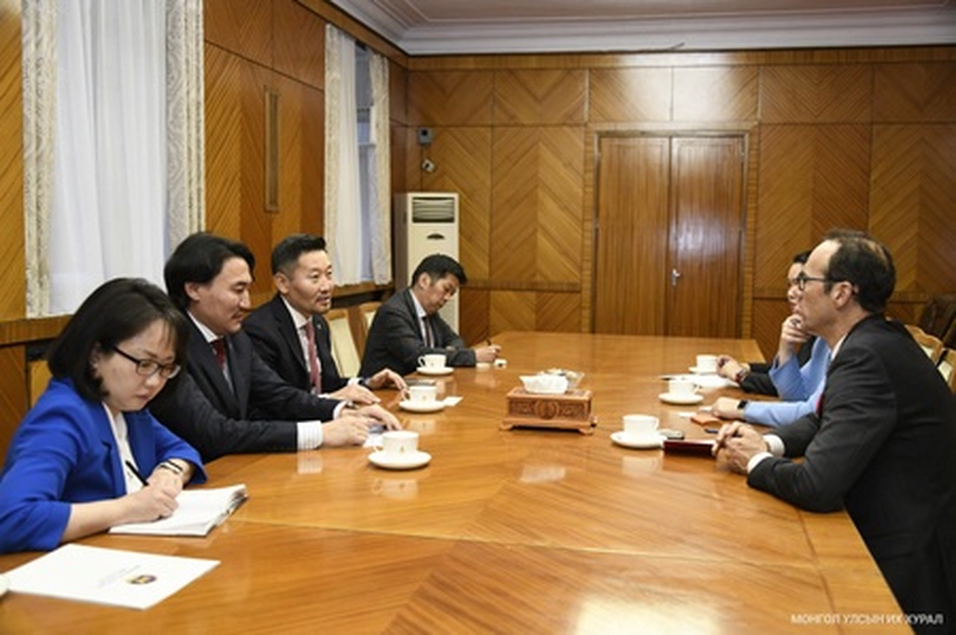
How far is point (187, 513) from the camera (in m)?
1.893
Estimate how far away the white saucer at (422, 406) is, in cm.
313.4
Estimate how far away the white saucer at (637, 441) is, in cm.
262.5
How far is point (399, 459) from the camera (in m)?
2.337
